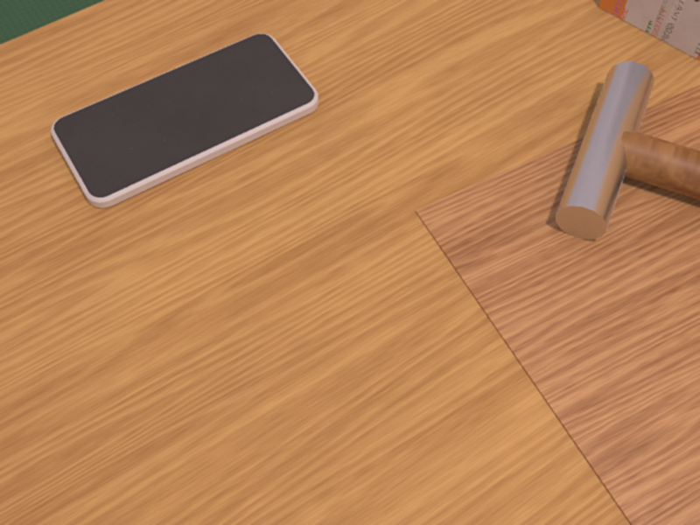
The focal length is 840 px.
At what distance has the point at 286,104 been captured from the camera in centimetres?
49.0

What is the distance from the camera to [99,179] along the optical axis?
18.19 inches

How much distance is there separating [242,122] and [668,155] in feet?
0.770

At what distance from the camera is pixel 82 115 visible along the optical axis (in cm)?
48.6

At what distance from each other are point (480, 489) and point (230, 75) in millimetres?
279

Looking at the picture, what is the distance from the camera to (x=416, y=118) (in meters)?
0.494

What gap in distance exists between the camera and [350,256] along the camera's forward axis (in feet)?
1.458

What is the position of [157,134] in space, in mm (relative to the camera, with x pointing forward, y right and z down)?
(479, -109, -73)

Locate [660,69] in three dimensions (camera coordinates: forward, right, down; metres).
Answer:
(0.514, 0.190, -0.118)

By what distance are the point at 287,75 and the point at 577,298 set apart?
21.4 centimetres

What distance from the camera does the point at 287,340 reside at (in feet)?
1.374

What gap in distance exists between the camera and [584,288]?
0.432 metres

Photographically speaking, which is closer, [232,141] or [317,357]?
[317,357]

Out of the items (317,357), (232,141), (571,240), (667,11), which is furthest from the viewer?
(667,11)

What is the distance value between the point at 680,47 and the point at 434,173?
18.3 centimetres

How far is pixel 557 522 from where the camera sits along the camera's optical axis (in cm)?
37.1

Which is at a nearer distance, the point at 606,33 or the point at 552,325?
the point at 552,325
